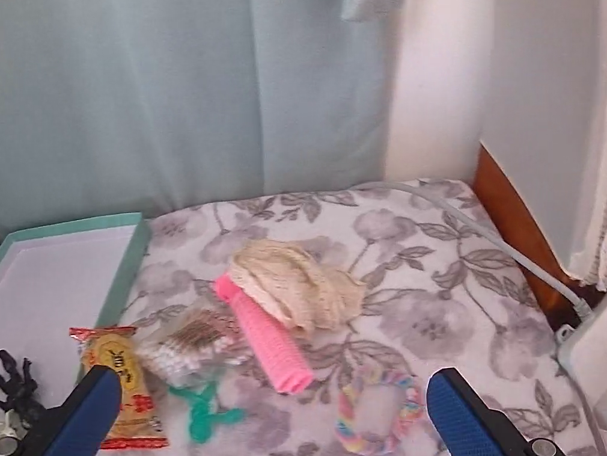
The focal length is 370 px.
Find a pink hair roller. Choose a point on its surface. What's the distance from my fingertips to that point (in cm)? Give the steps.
Where the fingertips would meet: pixel (273, 361), depth ≈ 12.9 cm
Pink hair roller: pixel (276, 350), depth ≈ 22.1 cm
Ahead = object depth - fingertip depth = 22.1 - 12.9 = 9.2 cm
Right of the fingertips ≈ 0.3 cm
Down from the fingertips ≈ 1.9 cm
Straight-line distance = sqrt(ahead^2 + right^2 + down^2) = sqrt(9.2^2 + 0.3^2 + 1.9^2) = 9.4 cm
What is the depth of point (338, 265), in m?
0.324
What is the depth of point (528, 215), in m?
0.266
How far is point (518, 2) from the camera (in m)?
0.196
